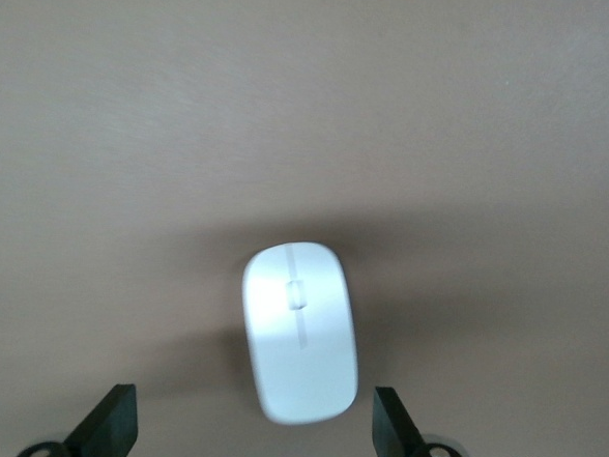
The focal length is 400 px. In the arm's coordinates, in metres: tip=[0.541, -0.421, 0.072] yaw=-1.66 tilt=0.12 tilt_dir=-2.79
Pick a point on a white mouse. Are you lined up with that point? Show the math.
White mouse: at (298, 333)
Where the gripper would land: (256, 342)
Gap right in the image ≈ 0.023 m
Gap up in the image ≈ 0.005 m
Image right, in the arm's axes = (cos(yaw), sin(yaw)) = (cos(-1.66), sin(-1.66)) = (-0.089, -0.996)
Image up, in the arm's axes = (-sin(yaw), cos(yaw)) = (0.996, -0.089)
Move = gap right × image right + gap up × image up = 0.023 × (-0.089, -0.996) + 0.005 × (0.996, -0.089) = (0.003, -0.023) m
New position = tip + move = (0.541, -0.421) + (0.003, -0.023) = (0.544, -0.444) m
Length of the move = √(0.003² + (-0.023)²) = 0.023 m
Lined up (within 0.02 m)? 0.023 ≥ 0.02, so no
